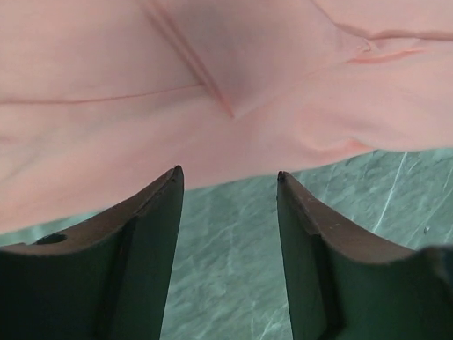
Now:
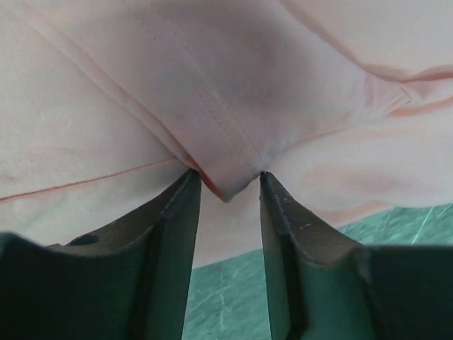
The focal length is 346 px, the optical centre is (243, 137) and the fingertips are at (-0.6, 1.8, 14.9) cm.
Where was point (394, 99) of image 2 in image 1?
[358, 46]
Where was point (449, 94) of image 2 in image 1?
[400, 49]
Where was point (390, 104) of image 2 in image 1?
[354, 50]
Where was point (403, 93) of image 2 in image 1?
[365, 43]
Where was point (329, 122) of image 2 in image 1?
[310, 64]
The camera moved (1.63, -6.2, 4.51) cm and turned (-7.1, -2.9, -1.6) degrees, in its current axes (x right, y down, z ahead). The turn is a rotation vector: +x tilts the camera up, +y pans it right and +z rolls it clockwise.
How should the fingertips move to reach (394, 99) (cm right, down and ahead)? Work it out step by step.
Match in image 1: (358, 46)
Lens distortion: small
With the camera's turn undone = (358, 46) rotated by (7.1, 2.9, 1.6) degrees = (386, 0)
Disparity in y = 0 - 99 = -99 px
Pixels from centre = 0 - 137 = -137 px
Depth = (focal length · move down - pixels from centre · move ahead) / disparity = (346 · (-6.2) - (-137) · 4.51) / (-99) = (-2145.2 - (-617.87)) / (-99) = -1527.33 / (-99) = 15.4 cm
Right of the camera = (x - centre x) · depth / focal length = (394 - 243) · 15.4 / 346 = 6.7 cm
Down from the camera = (y - centre y) · depth / focal length = (99 - 137) · 15.4 / 346 = -1.7 cm
From the fingertips = (right, down, depth) - fingertips = (6.7, -1.7, 15.4) - (-0.6, 1.8, 14.9) = (7.3, -3.5, 0.5) cm
Is that point where the fingertips would close? no
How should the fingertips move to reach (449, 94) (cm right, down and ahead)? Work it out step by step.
Match in image 1: (400, 49)
Lens distortion: small
With the camera's turn undone = (400, 49) rotated by (7.1, 2.9, 1.6) degrees = (432, 4)
Disparity in y = 4 - 94 = -90 px
Pixels from centre = 4 - 137 = -133 px
Depth = (focal length · move down - pixels from centre · move ahead) / disparity = (346 · (-6.2) - (-133) · 4.51) / (-90) = (-2145.2 - (-599.83)) / (-90) = -1545.37 / (-90) = 17.2 cm
Right of the camera ≈ 10.4 cm
Down from the camera ≈ -2.1 cm
From the fingertips = (right, down, depth) - fingertips = (10.4, -2.1, 17.2) - (-0.6, 1.8, 14.9) = (11.0, -3.9, 2.3) cm
Is that point where the fingertips would close? no
